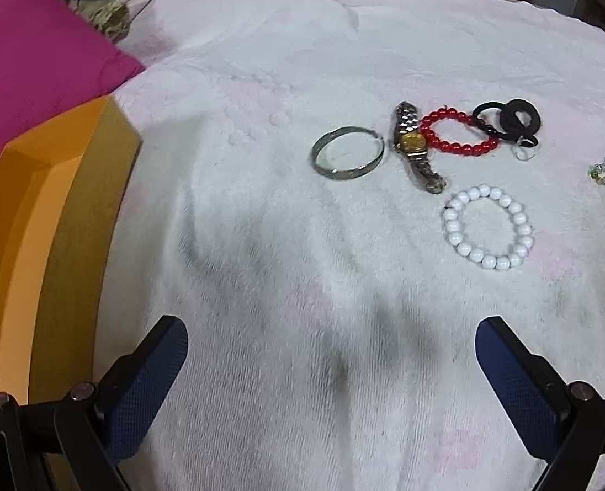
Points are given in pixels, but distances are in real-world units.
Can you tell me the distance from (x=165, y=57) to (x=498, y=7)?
614mm

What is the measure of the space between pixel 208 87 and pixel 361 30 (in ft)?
0.744

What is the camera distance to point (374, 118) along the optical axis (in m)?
0.286

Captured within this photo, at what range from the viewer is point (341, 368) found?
0.187 metres

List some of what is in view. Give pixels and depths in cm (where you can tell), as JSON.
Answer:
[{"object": "open orange box", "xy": [37, 252]}, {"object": "white bead bracelet", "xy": [488, 227]}, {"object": "silver bangle", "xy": [348, 153]}, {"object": "watch", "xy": [415, 147], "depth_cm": 25.7}, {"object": "red bead bracelet", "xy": [460, 131]}]

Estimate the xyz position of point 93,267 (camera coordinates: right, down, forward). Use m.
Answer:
(-0.168, 0.020, 0.235)

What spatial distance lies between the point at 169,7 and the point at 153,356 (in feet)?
2.145

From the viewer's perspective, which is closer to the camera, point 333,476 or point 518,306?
point 333,476

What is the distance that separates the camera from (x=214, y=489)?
0.550ft

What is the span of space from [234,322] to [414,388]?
0.117m

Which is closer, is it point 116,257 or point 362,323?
point 362,323

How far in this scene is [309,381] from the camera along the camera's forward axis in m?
0.187

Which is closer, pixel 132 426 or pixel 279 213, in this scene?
pixel 132 426

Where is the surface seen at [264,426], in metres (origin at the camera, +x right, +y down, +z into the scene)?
(-0.024, 0.106, 0.179)

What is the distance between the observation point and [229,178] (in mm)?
273

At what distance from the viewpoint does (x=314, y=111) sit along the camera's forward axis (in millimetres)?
306

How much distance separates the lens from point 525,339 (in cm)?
17.2

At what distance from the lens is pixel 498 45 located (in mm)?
341
